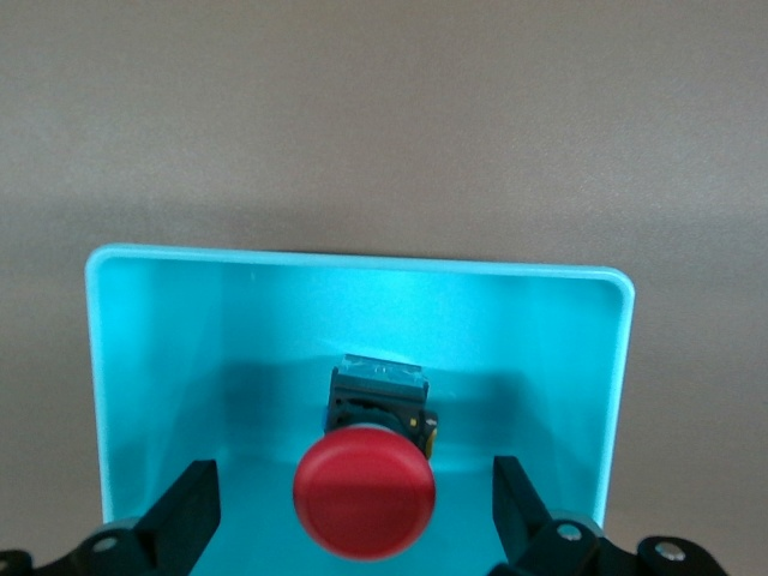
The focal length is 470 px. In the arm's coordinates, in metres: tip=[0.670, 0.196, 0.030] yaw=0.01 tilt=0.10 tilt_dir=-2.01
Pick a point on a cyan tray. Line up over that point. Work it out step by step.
Cyan tray: at (156, 360)
Going straight down, the gripper lands at: (358, 469)
Offset right in the picture: about -0.065 m
Offset up in the picture: about 0.044 m
Picture right, in the arm's axes = (cos(yaw), sin(yaw)) = (cos(0.01), sin(0.01)) = (1.000, 0.010)
Picture up, in the arm's axes = (-sin(yaw), cos(yaw)) = (-0.010, 1.000)
Move = offset right * picture right + offset up * picture up = -0.065 * (1.000, 0.010) + 0.044 * (-0.010, 1.000) = (-0.065, 0.043) m
Target = tip + move = (0.670, 0.196) + (-0.065, 0.043) = (0.605, 0.239) m
Length of the move = sqrt((-0.065)^2 + 0.043^2) = 0.078 m
Lined up before moving (within 0.02 m)? 0.078 >= 0.02, so no
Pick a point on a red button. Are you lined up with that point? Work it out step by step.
Red button: at (364, 495)
Going straight down, the gripper lands at: (358, 469)
Offset right in the picture: about 0.005 m
Offset up in the picture: about 0.015 m (as if seen from straight overhead; perspective puts the point's pixel below the landing spot)
Picture right, in the arm's axes = (cos(yaw), sin(yaw)) = (cos(0.01), sin(0.01)) = (1.000, 0.010)
Picture up, in the arm's axes = (-sin(yaw), cos(yaw)) = (-0.010, 1.000)
Move = offset right * picture right + offset up * picture up = 0.005 * (1.000, 0.010) + 0.015 * (-0.010, 1.000) = (0.005, 0.015) m
Target = tip + move = (0.670, 0.196) + (0.005, 0.015) = (0.675, 0.211) m
Length of the move = sqrt(0.005^2 + 0.015^2) = 0.016 m
Lined up (within 0.02 m)? 0.016 < 0.02, so yes
